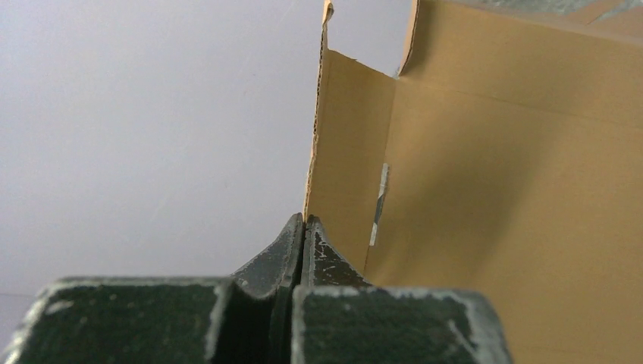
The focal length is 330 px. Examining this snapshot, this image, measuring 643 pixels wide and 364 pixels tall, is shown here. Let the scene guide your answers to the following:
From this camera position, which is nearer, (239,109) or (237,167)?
(239,109)

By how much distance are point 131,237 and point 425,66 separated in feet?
1.99

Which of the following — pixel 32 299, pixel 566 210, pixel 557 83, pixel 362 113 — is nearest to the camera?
pixel 362 113

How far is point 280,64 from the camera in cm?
63.0

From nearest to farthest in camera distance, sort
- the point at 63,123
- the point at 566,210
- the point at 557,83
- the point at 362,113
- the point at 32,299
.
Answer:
the point at 362,113 → the point at 557,83 → the point at 566,210 → the point at 63,123 → the point at 32,299

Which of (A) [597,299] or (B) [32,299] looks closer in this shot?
(A) [597,299]

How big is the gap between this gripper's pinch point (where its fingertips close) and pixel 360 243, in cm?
11.0

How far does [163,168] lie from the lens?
59.7 centimetres

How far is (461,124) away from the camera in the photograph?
0.26m

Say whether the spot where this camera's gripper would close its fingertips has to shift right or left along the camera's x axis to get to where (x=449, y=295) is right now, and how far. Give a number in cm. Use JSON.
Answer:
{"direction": "right", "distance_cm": 1.9}

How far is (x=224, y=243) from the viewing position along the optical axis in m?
0.73

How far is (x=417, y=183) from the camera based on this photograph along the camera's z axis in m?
0.26

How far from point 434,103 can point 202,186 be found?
1.701 feet

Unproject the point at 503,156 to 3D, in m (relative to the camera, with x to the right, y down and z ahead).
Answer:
(0.148, -0.022, 0.263)

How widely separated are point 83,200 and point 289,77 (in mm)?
429

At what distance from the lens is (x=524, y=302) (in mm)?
278

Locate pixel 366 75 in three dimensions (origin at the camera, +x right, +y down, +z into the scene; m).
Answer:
(0.030, -0.072, 0.216)

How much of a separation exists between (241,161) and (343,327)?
2.185 ft

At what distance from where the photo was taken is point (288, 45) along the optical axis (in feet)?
2.04

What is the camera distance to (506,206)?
0.886 feet

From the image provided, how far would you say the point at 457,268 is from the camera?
0.27 metres

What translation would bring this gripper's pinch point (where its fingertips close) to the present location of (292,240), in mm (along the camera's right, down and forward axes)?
(-3, 1, -41)

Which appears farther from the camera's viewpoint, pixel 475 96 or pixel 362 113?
pixel 475 96

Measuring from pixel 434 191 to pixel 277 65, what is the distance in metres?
0.47

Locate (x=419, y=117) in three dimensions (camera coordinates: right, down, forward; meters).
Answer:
(0.076, -0.051, 0.251)

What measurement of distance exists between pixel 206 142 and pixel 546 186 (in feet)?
1.77

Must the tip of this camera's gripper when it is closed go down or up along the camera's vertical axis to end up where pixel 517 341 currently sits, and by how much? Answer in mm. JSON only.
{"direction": "down", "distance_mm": 120}
